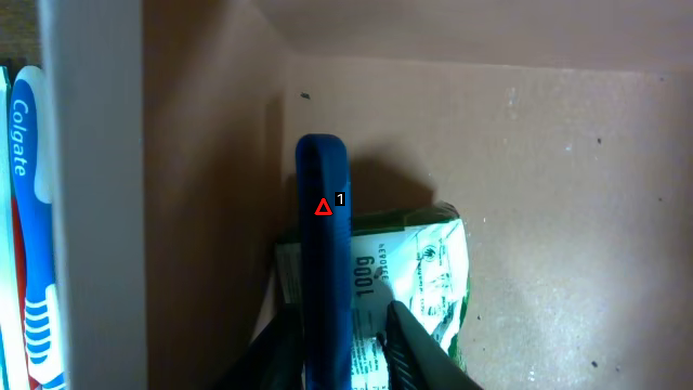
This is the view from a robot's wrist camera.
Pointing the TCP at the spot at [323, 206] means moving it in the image up.
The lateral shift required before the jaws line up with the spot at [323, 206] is 0.5 cm to the left.
